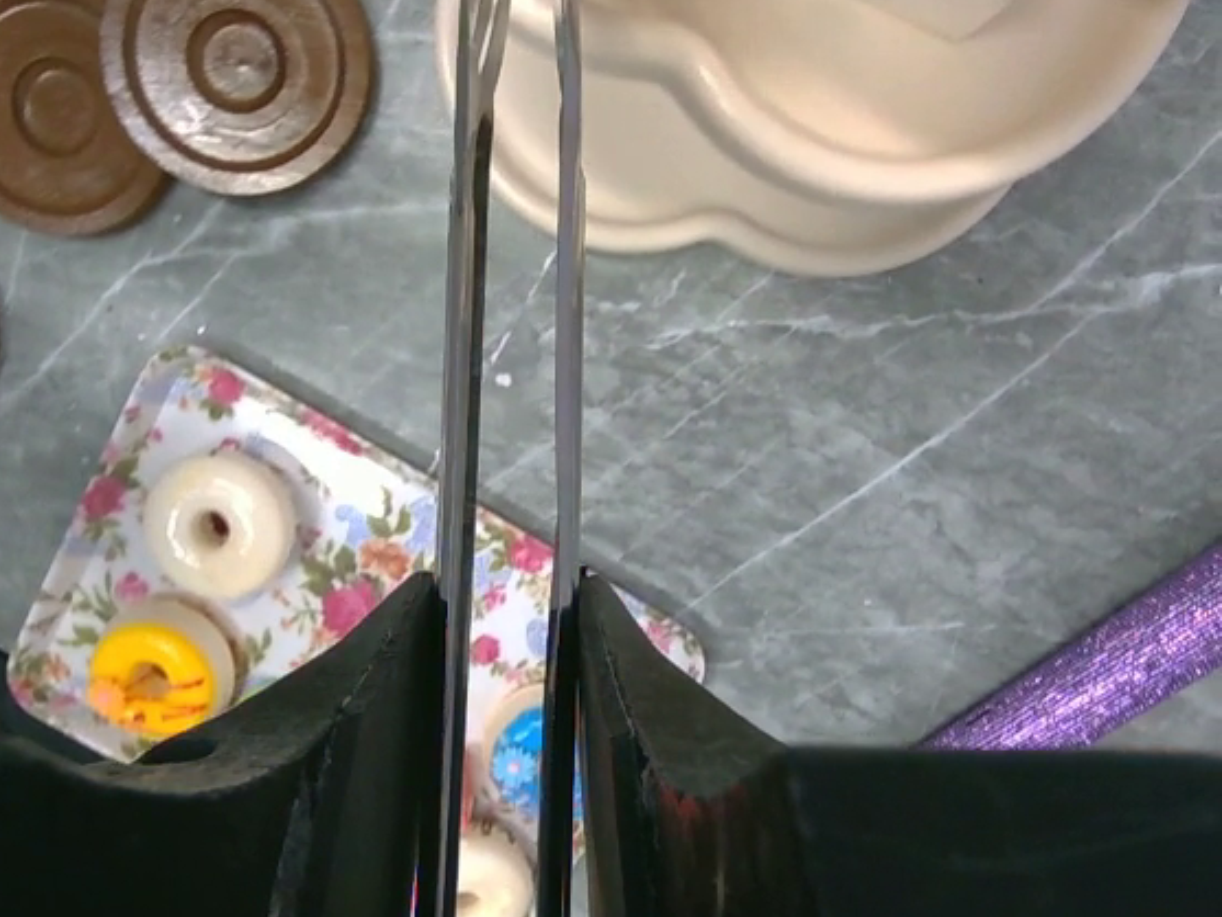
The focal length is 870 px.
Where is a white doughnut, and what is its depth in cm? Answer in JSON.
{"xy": [220, 514], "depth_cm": 39.6}
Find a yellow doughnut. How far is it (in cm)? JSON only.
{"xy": [161, 663], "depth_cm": 40.6}
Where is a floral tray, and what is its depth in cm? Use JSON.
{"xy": [367, 507], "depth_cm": 41.1}
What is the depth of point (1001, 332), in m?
0.38
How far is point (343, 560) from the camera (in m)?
0.42
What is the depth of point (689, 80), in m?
0.22
